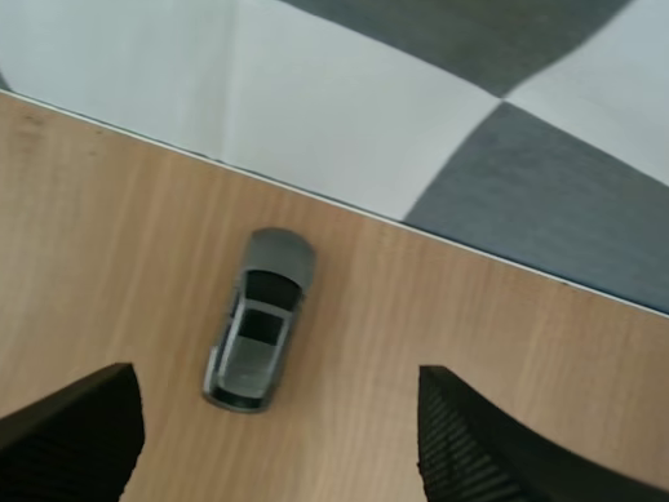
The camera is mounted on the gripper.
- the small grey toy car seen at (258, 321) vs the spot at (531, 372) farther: the spot at (531, 372)
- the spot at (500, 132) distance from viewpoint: 0.147 m
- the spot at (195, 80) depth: 0.162 m
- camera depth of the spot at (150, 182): 0.192 m
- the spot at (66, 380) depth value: 0.180 m
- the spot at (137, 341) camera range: 0.185 m
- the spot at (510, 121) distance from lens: 0.141 m
